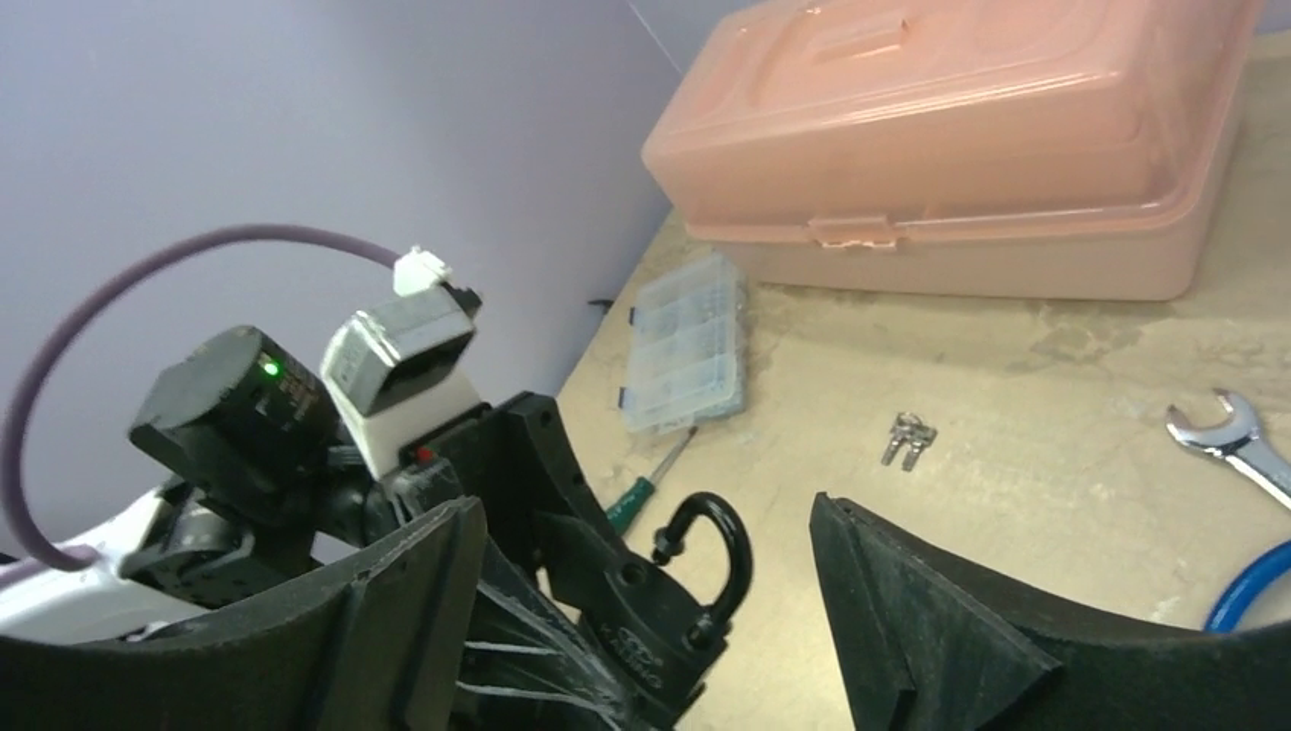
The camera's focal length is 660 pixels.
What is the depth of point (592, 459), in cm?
77.4
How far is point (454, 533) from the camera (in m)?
0.120
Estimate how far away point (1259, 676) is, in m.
0.043
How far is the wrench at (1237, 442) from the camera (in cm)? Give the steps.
Actual size ≈ 3.5 cm
Edge pixels: (1226, 462), (1256, 413)
Size in pixels = sqrt((1256 - 1226)^2 + (462 - 413)^2) = 57 px
Distance = focal length * actual size / size in pixels = 660 * 3.5 / 57 = 40.5 cm
